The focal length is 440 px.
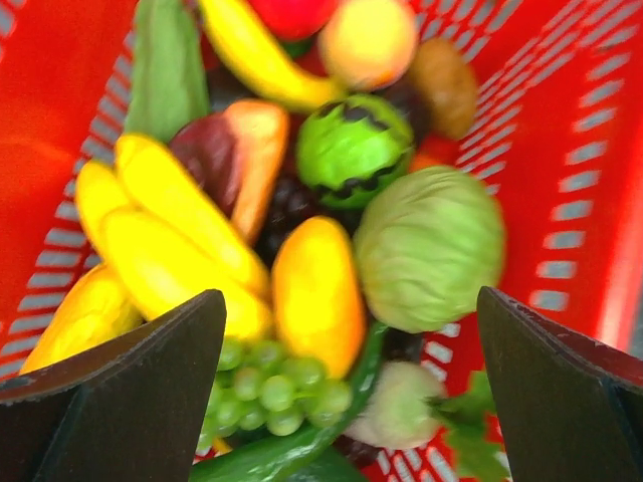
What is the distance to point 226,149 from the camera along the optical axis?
0.954ft

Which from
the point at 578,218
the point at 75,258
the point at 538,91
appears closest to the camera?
the point at 578,218

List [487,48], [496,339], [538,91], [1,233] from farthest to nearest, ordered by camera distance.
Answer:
[487,48] > [538,91] > [1,233] > [496,339]

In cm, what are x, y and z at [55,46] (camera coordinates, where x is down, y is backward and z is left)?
(-10.4, -24.4, 14.2)

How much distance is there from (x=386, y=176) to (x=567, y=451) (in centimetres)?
21.4

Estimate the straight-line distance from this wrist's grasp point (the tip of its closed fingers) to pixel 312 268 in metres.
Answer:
0.107

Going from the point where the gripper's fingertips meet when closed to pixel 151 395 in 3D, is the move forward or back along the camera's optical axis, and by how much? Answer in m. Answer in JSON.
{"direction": "back", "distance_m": 0.052}

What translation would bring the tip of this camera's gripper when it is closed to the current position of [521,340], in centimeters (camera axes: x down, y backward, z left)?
(0.6, 4.5, -4.0)

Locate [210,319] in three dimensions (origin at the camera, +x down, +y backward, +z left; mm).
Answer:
(24, -134, 33)

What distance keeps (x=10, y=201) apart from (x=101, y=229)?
0.151 ft

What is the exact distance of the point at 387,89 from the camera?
13.43 inches

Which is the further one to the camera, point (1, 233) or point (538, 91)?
point (538, 91)

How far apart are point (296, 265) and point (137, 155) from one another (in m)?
0.123

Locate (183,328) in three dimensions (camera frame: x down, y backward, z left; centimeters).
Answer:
(2.3, -11.4, 3.5)

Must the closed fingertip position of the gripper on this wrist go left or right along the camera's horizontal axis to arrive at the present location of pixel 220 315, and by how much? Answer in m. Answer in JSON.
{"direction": "left", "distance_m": 0.043}

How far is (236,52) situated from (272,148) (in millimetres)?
78

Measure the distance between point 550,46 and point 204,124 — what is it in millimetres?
239

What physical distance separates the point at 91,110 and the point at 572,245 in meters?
0.294

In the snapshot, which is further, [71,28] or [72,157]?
[72,157]

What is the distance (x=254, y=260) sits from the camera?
280 mm

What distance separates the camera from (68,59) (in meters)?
0.255

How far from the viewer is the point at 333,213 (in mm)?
306

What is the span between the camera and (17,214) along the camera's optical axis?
255mm

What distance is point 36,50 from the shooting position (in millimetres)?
233

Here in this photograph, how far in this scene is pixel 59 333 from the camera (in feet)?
0.904

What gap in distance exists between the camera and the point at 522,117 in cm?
29.0
